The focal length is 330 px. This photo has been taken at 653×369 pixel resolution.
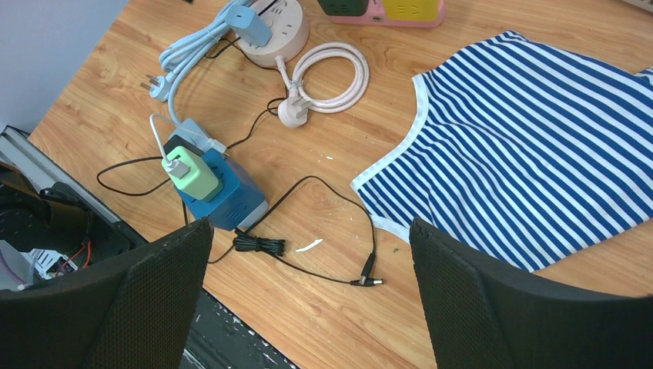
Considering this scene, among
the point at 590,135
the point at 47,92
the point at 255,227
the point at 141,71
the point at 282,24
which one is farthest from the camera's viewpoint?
the point at 47,92

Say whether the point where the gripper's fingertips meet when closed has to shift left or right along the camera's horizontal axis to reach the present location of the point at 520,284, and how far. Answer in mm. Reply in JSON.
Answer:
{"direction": "right", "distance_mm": 51}

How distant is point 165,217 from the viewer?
1.455ft

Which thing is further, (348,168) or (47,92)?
(47,92)

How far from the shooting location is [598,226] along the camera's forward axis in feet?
0.930

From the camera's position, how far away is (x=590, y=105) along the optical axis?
29.6 cm

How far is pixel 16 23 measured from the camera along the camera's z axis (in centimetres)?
54.9

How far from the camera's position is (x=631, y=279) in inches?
11.15

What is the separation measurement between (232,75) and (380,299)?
0.367 meters

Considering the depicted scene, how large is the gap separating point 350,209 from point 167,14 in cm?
48.1

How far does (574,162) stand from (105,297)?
0.355 m

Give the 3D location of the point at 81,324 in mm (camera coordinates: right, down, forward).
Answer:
(-51, 30, 70)

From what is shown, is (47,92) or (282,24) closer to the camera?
(282,24)

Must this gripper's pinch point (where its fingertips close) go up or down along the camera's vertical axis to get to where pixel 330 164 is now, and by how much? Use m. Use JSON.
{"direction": "up", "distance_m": 0.041}

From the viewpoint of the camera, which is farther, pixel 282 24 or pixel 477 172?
pixel 282 24

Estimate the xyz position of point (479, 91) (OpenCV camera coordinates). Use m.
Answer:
(0.171, -0.100, 0.362)

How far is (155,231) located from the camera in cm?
44.1

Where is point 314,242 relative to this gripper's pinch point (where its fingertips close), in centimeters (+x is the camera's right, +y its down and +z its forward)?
(-0.4, 4.8, 22.5)

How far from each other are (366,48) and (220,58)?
223 millimetres

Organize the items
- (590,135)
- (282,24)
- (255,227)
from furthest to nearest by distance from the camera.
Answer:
(282,24) > (255,227) > (590,135)

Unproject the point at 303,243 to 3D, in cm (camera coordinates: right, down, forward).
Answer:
(-2.2, 6.9, 37.7)

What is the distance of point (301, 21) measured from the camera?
1.437ft

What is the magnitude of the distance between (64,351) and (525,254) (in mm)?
335

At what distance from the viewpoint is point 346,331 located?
0.337m

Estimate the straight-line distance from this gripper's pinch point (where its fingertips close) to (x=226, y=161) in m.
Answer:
0.214

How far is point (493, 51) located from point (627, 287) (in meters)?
0.258

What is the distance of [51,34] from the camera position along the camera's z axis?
591 mm
